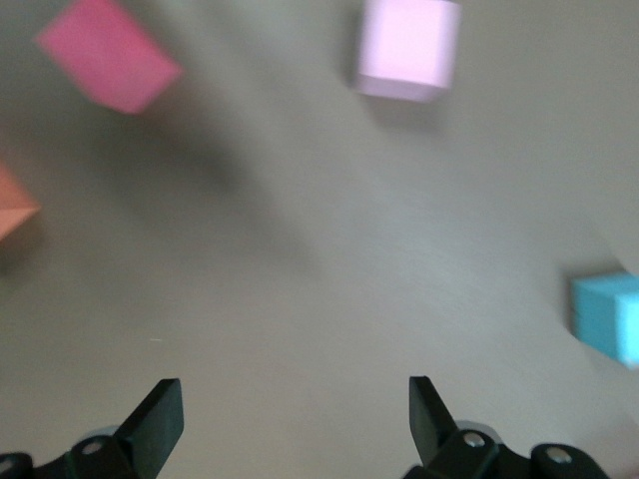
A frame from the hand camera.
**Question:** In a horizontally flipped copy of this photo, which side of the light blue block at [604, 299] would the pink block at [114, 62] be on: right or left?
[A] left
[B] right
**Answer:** B

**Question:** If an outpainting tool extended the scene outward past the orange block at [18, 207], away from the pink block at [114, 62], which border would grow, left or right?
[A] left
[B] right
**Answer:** A

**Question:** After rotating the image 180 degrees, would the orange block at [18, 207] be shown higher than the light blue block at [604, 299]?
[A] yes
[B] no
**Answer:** B

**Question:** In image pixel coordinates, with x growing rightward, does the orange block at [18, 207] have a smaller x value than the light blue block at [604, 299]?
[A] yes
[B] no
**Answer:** A

